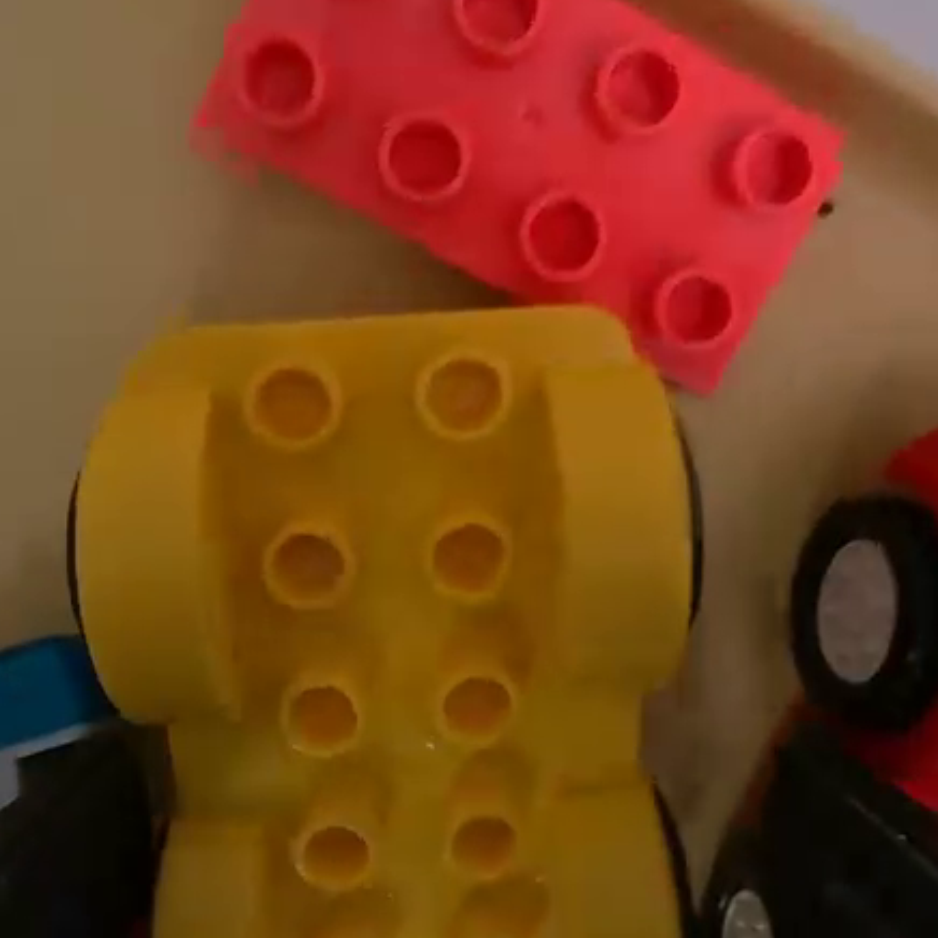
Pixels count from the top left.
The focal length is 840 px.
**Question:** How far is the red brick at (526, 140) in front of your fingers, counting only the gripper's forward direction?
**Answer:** Roughly 2.6 centimeters.

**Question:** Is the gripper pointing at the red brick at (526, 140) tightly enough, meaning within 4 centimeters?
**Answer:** No.

